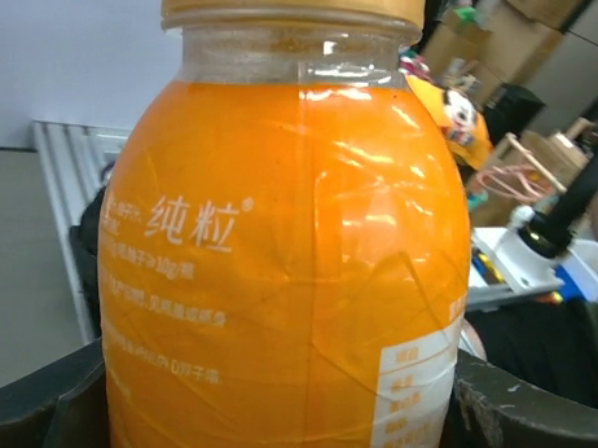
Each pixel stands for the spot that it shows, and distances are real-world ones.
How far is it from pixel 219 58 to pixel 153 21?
685 mm

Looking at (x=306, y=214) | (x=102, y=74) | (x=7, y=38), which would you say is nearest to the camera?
(x=306, y=214)

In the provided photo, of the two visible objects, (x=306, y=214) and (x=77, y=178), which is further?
(x=77, y=178)

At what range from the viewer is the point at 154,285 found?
0.233 ft

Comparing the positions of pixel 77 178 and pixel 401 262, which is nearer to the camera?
pixel 401 262

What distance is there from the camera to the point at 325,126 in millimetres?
71

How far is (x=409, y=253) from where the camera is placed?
0.071 m

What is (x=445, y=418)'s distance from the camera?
3.32 inches

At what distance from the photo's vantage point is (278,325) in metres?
0.066

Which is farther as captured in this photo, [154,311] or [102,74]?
[102,74]

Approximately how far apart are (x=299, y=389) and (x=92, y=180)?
69.4 centimetres

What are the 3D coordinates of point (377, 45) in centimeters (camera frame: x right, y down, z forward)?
(1.1, -2.6, 7.7)

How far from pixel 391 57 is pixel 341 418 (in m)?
0.055

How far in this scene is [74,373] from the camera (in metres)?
0.090

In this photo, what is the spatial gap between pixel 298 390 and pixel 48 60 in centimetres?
72.2

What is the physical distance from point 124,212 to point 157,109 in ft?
0.059

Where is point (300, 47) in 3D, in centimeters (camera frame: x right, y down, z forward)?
(0.0, -2.5, 7.3)

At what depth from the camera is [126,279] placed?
2.92 inches

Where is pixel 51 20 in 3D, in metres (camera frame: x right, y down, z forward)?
(-0.312, -0.257, 0.626)

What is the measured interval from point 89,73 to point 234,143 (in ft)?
2.357

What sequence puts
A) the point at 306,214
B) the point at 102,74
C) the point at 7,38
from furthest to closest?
the point at 102,74 → the point at 7,38 → the point at 306,214

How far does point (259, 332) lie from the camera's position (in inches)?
2.62

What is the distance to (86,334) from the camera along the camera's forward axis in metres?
0.527
